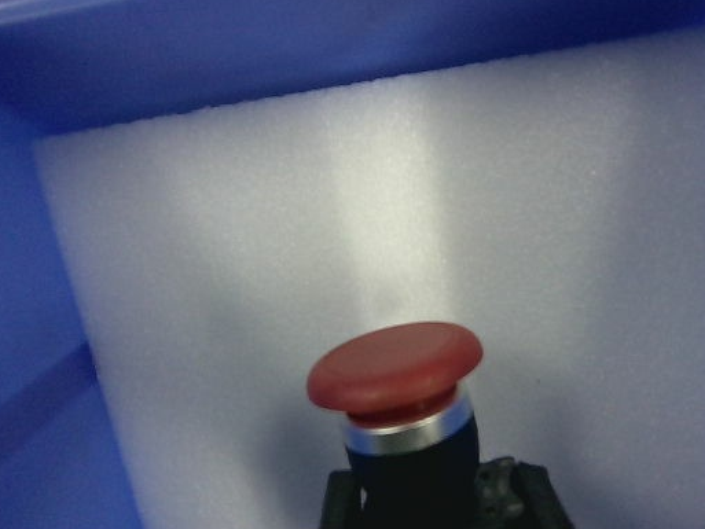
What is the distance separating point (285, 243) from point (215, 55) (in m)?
0.048

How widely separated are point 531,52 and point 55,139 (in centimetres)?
11.8

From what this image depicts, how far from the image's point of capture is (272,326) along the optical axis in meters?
0.169

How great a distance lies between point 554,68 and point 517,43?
0.038ft

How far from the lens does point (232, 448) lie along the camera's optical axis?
0.580 feet

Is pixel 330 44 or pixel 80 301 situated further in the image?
pixel 80 301

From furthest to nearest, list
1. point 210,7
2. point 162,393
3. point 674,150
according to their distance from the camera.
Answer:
point 162,393 → point 674,150 → point 210,7

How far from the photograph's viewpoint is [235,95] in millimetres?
155

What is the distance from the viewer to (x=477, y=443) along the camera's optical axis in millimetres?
138

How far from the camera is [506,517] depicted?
12.8 cm

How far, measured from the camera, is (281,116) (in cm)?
15.8

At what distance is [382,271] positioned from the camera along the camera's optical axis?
164 millimetres

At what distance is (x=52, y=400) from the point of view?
152 mm

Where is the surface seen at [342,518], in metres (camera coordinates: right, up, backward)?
(-0.002, -0.052, -0.131)

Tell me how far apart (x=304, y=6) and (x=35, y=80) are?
0.061 m

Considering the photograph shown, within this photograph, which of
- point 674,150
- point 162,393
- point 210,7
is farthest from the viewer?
point 162,393

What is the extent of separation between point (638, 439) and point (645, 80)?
0.094 meters

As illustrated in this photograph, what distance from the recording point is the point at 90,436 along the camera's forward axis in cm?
16.4

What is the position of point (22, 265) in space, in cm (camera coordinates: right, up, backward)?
(-7.4, 0.0, -14.9)

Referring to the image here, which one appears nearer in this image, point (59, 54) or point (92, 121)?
point (59, 54)

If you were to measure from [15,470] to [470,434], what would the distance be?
0.096 metres

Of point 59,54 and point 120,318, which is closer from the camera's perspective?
point 59,54

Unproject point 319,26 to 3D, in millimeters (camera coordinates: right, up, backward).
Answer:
(-7, 49, -134)
